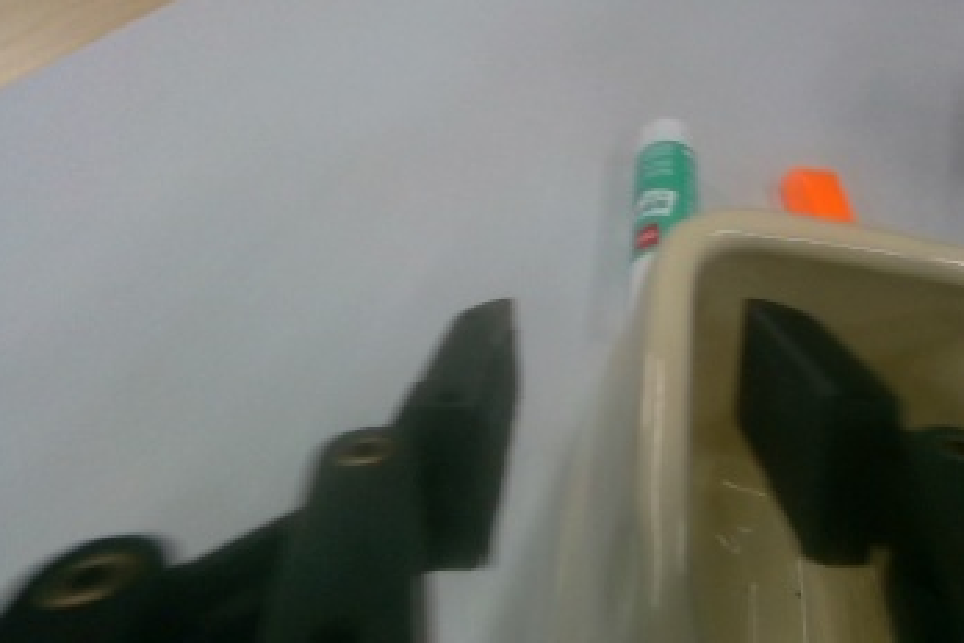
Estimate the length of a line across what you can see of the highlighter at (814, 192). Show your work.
True size: about 2.8 cm
Opposite edges: (779, 187), (848, 198)
Size in the image = sqrt((848 - 779)^2 + (198 - 187)^2) = 70 px
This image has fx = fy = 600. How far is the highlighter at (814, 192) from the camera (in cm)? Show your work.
Depth = focal length * true size / size in the image = 600 * 2.8 / 70 = 24.0 cm
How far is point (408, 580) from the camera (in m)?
0.053
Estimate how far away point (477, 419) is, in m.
0.073
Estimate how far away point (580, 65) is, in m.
0.297
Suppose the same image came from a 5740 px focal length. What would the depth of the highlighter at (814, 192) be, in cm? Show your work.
Depth = focal length * true size / size in the image = 5740 * 2.8 / 70 = 229.6 cm
